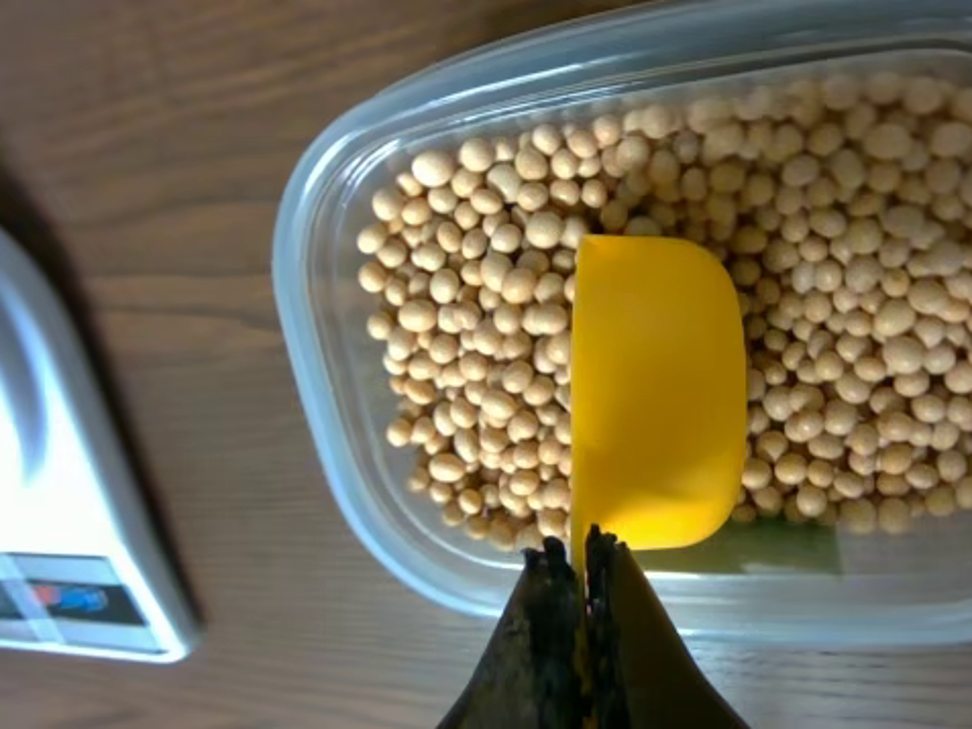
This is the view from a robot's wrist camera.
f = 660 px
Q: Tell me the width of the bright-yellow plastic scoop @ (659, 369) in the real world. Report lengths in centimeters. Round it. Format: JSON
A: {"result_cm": 3}
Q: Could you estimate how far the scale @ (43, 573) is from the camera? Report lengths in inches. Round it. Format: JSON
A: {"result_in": 11}
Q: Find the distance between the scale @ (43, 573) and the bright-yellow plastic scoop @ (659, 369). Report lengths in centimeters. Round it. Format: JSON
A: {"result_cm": 31}
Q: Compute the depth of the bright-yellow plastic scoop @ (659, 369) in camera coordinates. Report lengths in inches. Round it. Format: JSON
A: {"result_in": 4}
